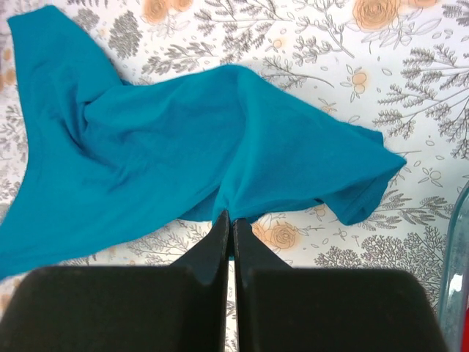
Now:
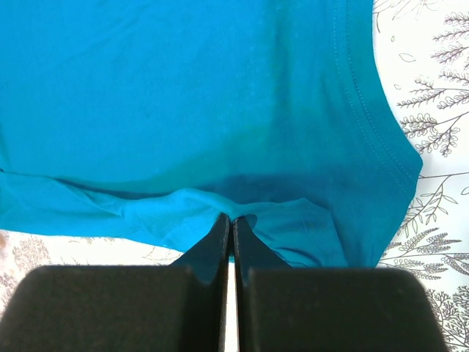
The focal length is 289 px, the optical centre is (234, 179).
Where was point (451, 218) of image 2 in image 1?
[406, 183]
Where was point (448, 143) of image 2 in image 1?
[408, 130]
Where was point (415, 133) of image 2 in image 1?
[387, 122]
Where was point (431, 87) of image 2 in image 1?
[400, 93]
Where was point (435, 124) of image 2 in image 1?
[401, 117]
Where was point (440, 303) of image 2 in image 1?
[394, 247]
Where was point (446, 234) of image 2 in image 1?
[402, 194]
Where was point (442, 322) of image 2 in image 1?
[395, 261]
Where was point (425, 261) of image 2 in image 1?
[387, 215]
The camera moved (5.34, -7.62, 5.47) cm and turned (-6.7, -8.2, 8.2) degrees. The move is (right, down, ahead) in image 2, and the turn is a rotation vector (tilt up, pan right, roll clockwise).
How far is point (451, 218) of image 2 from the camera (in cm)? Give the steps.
Same point in image 1: (406, 183)
Lens distortion: small
Corrected for the turn = (406, 183) rotated by (6.7, 8.2, -8.2) degrees = (466, 117)
Parallax in y = 117 - 218 = -101 px
Pixels from centre = 117 - 179 = -62 px
Depth = (focal length * move down - pixels from centre * move ahead) / parallax = (289 * (-7.62) - (-62) * 5.47) / (-101) = (-2202.18 - (-339.14)) / (-101) = -1863.04 / (-101) = 18.4 cm
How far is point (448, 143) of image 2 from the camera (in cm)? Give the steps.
Same point in image 1: (408, 130)
Lens distortion: small
Corrected for the turn = (408, 130) rotated by (6.7, 8.2, -8.2) degrees = (465, 56)
Parallax in y = 56 - 143 = -87 px
Pixels from centre = 56 - 179 = -123 px
Depth = (focal length * move down - pixels from centre * move ahead) / parallax = (289 * (-7.62) - (-123) * 5.47) / (-87) = (-2202.18 - (-672.81)) / (-87) = -1529.37 / (-87) = 17.6 cm
